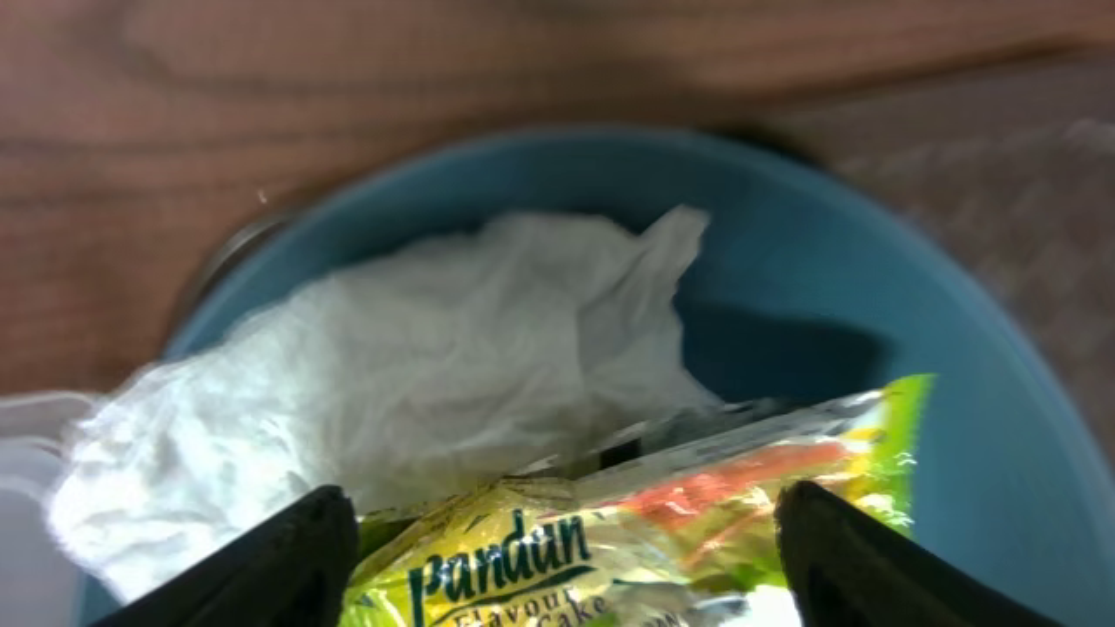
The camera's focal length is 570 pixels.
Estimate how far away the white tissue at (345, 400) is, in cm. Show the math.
True span ≈ 13.4 cm
Endpoints: (50, 505), (675, 283)
Span in pixels = √((675 - 50)² + (505 - 283)²) = 663 px
Distance from the camera = focal length · true span / span in pixels = 570 · 13.4 / 663 = 11.5 cm
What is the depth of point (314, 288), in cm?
12.0
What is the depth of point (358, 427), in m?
0.114
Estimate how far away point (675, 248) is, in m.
0.133
